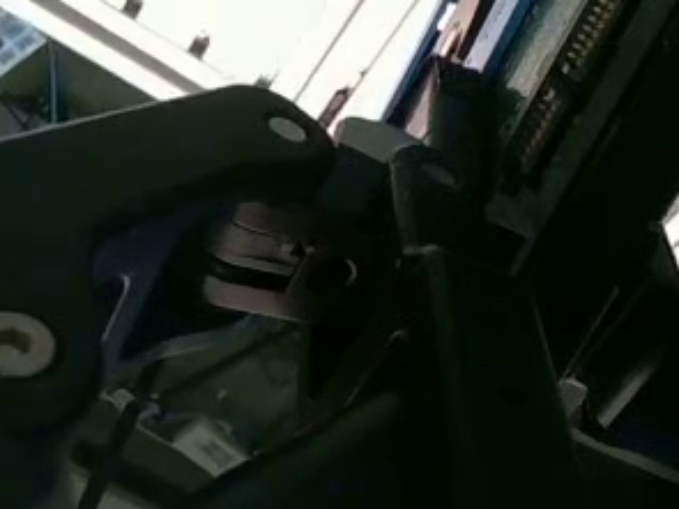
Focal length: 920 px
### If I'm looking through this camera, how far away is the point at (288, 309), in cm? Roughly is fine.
Its depth is about 11cm.

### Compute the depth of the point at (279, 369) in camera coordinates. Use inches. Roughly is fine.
Estimated at 69in.

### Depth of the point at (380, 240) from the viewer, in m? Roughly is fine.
0.11m, roughly.

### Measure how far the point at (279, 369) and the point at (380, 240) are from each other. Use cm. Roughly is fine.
The distance is about 166cm.

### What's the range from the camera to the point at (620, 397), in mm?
The depth is 122mm.

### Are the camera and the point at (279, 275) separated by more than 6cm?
Yes

